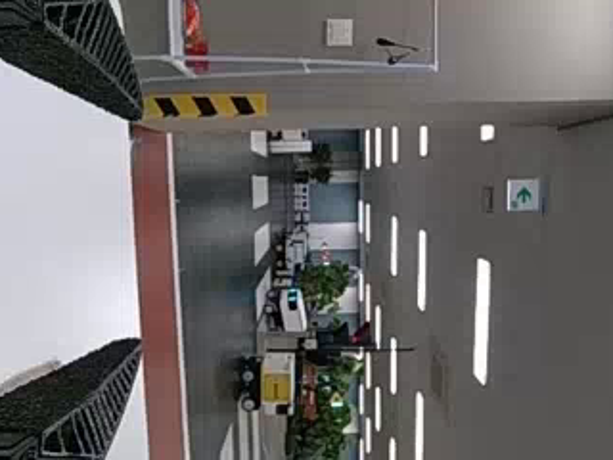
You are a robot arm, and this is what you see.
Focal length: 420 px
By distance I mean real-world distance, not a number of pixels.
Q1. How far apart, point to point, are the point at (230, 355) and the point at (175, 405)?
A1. Roughly 1.81m.

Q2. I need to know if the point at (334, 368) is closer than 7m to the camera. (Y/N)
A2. N.

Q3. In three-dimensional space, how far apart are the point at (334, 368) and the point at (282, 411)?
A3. They're about 7.61m apart.

